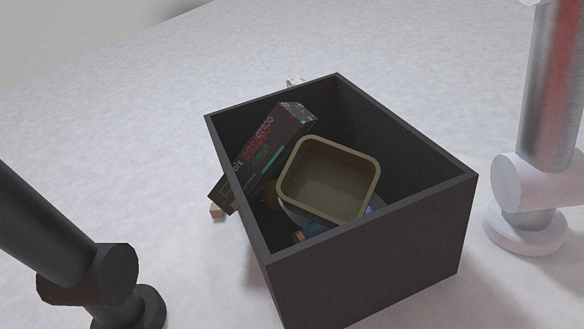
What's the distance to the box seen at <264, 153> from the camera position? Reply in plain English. Looking through the camera, the box seen at <264, 153> is about 59.2 cm away.
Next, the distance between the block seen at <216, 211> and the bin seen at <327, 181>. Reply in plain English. In the real scene, the block seen at <216, 211> and the bin seen at <327, 181> are separated by 29.8 cm, point to point.
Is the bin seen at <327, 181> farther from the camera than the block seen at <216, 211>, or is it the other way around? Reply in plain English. Of the bin seen at <327, 181> and the block seen at <216, 211>, the one with the larger depth is the block.
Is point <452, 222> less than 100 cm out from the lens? yes
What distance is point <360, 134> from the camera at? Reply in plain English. Point <360, 134> appears at a camera distance of 74.5 cm.
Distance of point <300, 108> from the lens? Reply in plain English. Measured from the camera, point <300, 108> is 67.7 cm away.
